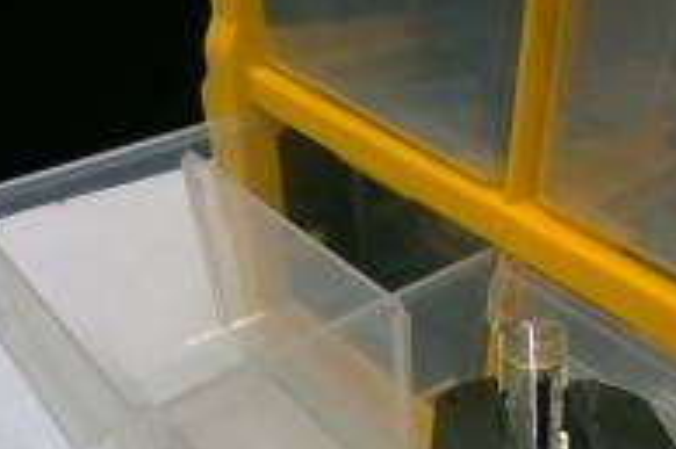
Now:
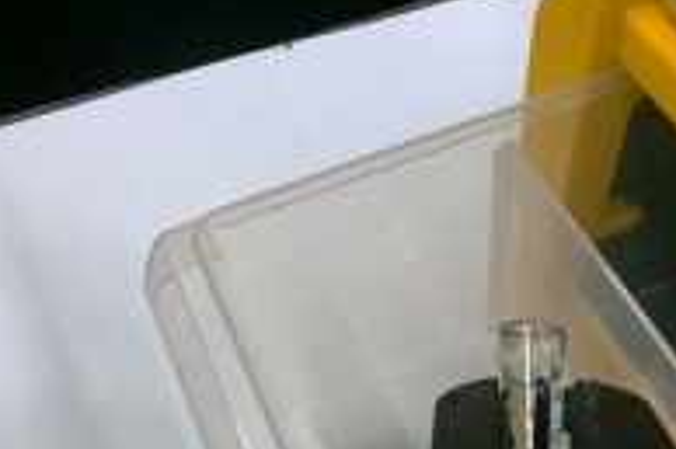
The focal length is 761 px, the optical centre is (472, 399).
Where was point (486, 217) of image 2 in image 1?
[190, 215]
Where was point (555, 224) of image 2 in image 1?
[223, 189]
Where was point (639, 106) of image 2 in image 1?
[284, 135]
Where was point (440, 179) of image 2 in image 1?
[146, 179]
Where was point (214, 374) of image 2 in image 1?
out of view
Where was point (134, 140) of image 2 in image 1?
out of view
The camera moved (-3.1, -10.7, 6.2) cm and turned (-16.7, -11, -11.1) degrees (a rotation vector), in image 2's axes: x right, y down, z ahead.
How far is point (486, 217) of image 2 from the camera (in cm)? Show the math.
In image 1: (190, 215)
Lens distortion: small
Without the rotation = (190, 215) rotated by (16.7, 11, 11.1) degrees = (387, -72)
Shift in y = -72 - 217 = -289 px
Pixels from centre = -72 - 399 = -471 px
Depth = (focal length * move down - pixels from centre * move ahead) / shift = (761 * (-10.7) - (-471) * 6.2) / (-289) = (-8142.7 - (-2920.2)) / (-289) = -5222.5 / (-289) = 18.1 cm
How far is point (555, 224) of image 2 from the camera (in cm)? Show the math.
In image 1: (223, 189)
Lens distortion: small
Without the rotation = (223, 189) rotated by (16.7, 11, 11.1) degrees = (425, -100)
Shift in y = -100 - 224 = -324 px
Pixels from centre = -100 - 399 = -499 px
Depth = (focal length * move down - pixels from centre * move ahead) / shift = (761 * (-10.7) - (-499) * 6.2) / (-324) = (-8142.7 - (-3093.8)) / (-324) = -5048.9 / (-324) = 15.6 cm
